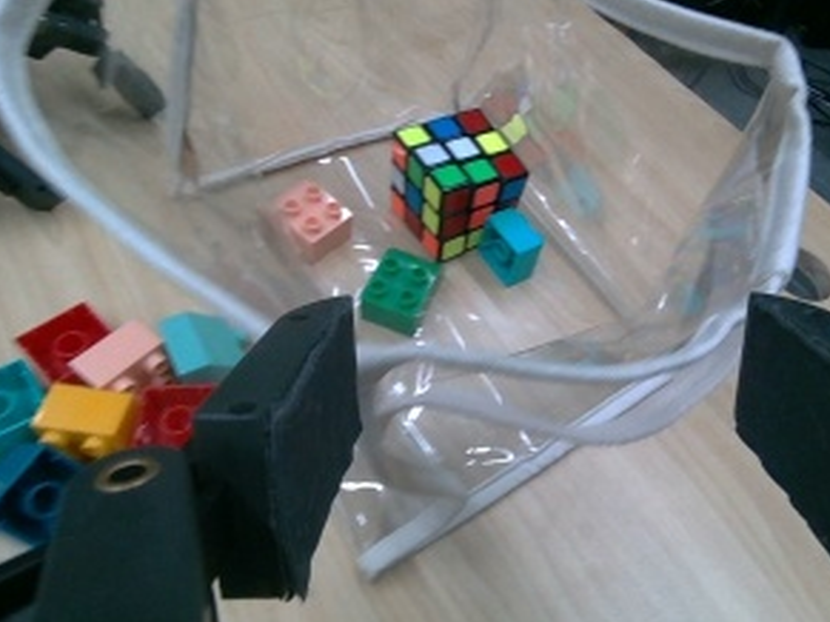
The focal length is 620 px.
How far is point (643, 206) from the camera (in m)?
0.428
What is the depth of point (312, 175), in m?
0.388
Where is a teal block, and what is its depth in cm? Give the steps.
Position in the image: (400, 283)
Edges: (385, 324), (413, 255)
Size in pixels = √((413 - 385)² + (324 - 255)²) = 74 px
True size ≈ 4.1 cm
Depth = focal length × true size / size in pixels = 620 × 4.1 / 74 = 34.4 cm
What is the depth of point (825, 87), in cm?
186.1
